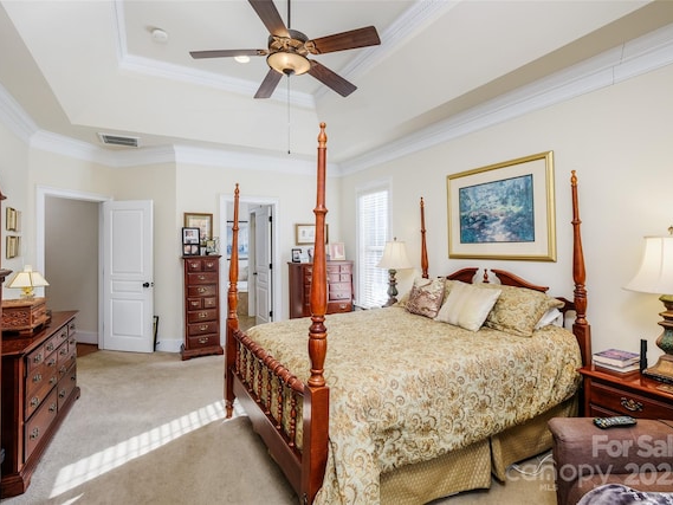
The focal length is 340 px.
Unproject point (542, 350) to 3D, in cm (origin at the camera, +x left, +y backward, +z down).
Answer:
(-137, -229, 65)

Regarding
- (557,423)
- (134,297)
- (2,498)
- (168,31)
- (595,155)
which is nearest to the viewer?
(557,423)

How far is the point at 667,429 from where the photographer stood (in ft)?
4.98

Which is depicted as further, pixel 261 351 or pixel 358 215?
pixel 358 215

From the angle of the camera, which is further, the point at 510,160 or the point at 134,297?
the point at 134,297

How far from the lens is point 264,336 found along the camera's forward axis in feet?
8.47

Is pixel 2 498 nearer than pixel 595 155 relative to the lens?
Yes

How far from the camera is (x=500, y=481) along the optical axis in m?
2.11

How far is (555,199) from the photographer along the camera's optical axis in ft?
9.28

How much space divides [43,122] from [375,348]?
436 cm

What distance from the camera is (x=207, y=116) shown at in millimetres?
4302

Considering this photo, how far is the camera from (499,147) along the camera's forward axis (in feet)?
10.7

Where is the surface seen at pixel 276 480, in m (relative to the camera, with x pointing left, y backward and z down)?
(0.38, -2.14, 1.42)

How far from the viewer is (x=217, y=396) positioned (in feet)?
11.0

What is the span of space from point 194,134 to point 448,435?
4273mm

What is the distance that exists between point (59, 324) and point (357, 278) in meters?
3.69

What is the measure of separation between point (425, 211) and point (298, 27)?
2301 millimetres

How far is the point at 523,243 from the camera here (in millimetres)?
3059

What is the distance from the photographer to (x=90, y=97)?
11.9 ft

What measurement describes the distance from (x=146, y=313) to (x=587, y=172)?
516 centimetres

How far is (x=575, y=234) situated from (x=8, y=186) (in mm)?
5158

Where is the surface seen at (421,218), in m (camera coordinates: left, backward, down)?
(-1.01, -4.07, -0.41)

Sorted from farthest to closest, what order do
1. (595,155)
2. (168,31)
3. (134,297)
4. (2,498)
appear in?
(134,297) → (168,31) → (595,155) → (2,498)
